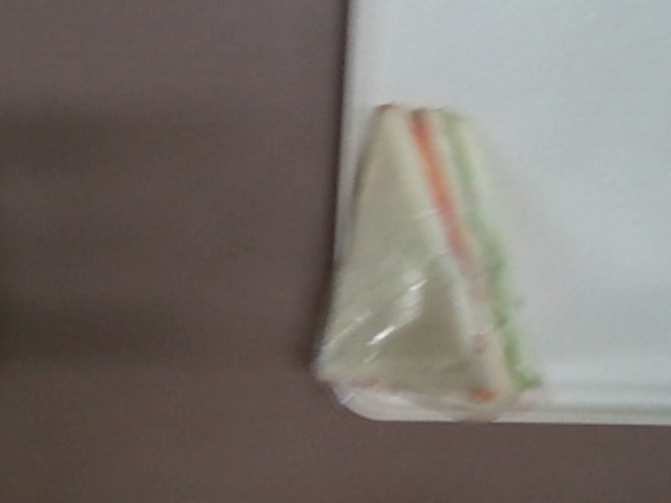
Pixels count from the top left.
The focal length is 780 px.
Along the viewing direction, how far away is the tray at (655,111)?
42.2 cm.
depth from camera for the spot at pixel (138,298)
41.6 cm.
Compute the depth of the spot at pixel (13,371) in camera coordinates.
41.8 cm.
Compute the depth of the spot at pixel (188,139) in camera coordinates.
39.6 cm.
What's the camera depth reading for the spot at pixel (599,75)?
41.3 cm.
what depth is the spot at pixel (125,9) at
37.5 cm.
Depth estimate for the spot at pixel (448,19), please.
39.5 cm.
From this vantage point, how far off is the spot at pixel (355,49)?
39.2 cm.
